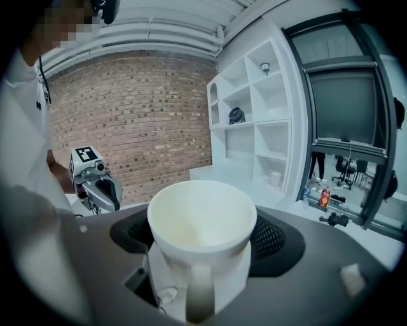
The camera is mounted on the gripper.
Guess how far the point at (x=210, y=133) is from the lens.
The point at (x=210, y=133) sits about 133.9 cm away.
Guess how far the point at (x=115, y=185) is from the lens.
The point at (x=115, y=185) sits about 19.3 cm away.
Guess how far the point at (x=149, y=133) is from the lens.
The point at (x=149, y=133) sits about 109.3 cm away.
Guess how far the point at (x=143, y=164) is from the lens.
The point at (x=143, y=164) sits about 112.5 cm away.
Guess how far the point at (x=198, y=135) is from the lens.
The point at (x=198, y=135) sits about 139.8 cm away.
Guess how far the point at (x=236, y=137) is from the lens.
The point at (x=236, y=137) sits about 128.6 cm away.
